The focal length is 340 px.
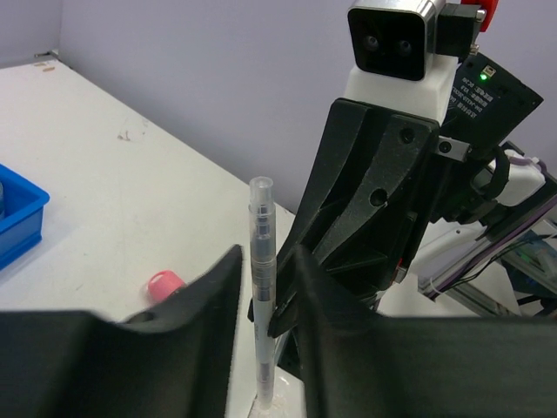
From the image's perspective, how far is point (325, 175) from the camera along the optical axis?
0.18 m

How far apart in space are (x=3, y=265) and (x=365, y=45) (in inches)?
18.61

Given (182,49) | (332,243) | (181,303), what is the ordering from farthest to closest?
1. (182,49)
2. (332,243)
3. (181,303)

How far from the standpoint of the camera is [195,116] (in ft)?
2.52

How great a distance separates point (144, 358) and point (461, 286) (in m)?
0.99

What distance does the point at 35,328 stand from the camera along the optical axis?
0.03 metres

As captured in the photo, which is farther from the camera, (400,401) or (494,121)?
(494,121)

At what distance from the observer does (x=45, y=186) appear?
516 mm

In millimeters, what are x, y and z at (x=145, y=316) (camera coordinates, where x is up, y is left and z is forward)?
(-23, 31, 74)

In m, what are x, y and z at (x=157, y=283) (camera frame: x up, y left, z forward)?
(-0.097, 0.171, 0.459)

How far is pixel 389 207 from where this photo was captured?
0.18m

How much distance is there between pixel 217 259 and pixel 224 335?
482 mm

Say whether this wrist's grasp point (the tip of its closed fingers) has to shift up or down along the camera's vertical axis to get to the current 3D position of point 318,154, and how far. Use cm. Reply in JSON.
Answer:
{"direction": "up", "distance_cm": 5.5}

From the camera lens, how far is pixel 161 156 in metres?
0.69

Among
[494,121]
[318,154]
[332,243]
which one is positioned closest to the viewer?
[332,243]

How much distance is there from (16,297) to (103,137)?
0.35m

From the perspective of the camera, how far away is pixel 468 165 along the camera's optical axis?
264mm

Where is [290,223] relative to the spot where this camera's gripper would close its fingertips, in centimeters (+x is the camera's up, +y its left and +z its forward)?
(-0.1, -2.2, 59.9)

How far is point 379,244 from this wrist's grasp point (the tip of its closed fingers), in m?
0.07

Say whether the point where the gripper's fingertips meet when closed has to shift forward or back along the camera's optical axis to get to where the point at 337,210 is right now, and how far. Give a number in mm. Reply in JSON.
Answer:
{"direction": "forward", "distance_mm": 28}

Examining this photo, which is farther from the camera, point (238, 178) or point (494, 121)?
point (238, 178)

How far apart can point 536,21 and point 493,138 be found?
17.41 inches

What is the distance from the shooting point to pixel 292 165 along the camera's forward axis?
75.8cm

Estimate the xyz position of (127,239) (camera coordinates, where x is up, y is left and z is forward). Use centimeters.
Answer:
(-4.2, 24.2, 52.2)

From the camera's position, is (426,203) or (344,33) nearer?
(426,203)

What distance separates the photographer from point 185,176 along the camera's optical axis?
0.69 meters

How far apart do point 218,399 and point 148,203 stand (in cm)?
54.4
